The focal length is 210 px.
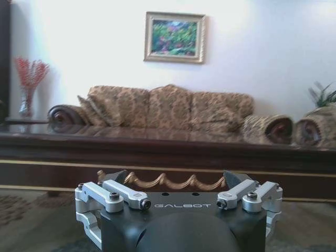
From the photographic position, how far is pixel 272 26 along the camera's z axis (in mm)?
2696

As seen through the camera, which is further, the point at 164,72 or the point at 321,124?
the point at 164,72

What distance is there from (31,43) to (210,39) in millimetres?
2347

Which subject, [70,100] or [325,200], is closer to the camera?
[325,200]

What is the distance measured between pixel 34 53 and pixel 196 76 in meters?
2.15

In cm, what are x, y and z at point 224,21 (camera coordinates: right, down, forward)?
(78.0, -140.1, 269.0)

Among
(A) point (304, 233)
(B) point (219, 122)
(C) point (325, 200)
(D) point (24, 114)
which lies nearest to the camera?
(C) point (325, 200)

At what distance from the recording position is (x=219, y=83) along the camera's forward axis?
2710mm

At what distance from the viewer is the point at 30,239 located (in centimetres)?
91.3

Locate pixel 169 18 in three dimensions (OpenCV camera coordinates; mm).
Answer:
(52, -1422, 2668)

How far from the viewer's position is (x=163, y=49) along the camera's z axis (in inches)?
105.83

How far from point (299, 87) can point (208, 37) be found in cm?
138.4

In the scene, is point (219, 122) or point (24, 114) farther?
point (24, 114)

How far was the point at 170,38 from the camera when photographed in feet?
8.79

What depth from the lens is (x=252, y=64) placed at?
2706 millimetres

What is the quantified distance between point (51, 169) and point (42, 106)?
7.825 ft

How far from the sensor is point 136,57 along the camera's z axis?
2.69 m

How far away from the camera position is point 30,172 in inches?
27.77

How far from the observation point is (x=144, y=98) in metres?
2.44

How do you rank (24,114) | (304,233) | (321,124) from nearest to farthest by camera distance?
(304,233) → (321,124) → (24,114)

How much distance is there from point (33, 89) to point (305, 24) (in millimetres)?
3629

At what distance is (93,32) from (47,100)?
1.08 meters

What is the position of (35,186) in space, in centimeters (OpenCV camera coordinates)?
(-45.3, 20.9, 70.9)
